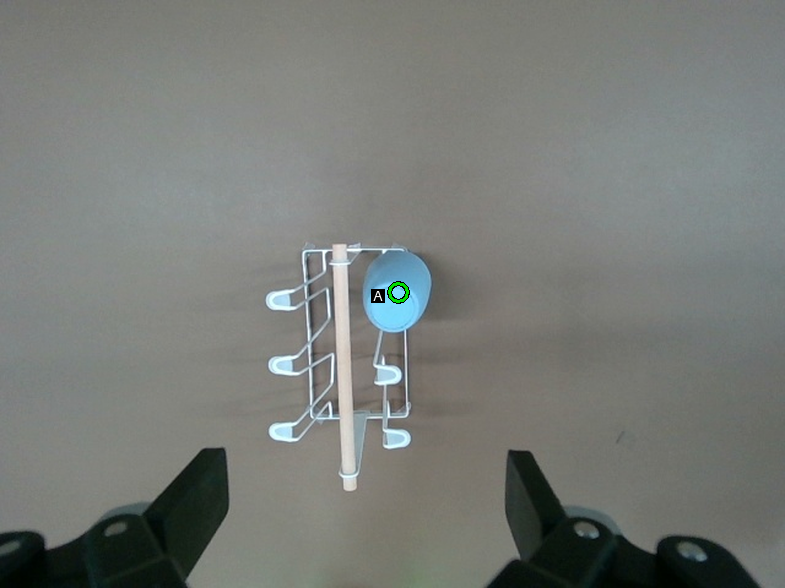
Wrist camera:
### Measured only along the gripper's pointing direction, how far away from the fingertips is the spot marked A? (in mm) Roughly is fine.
305

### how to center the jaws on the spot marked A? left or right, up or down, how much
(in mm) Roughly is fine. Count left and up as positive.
-11, 43

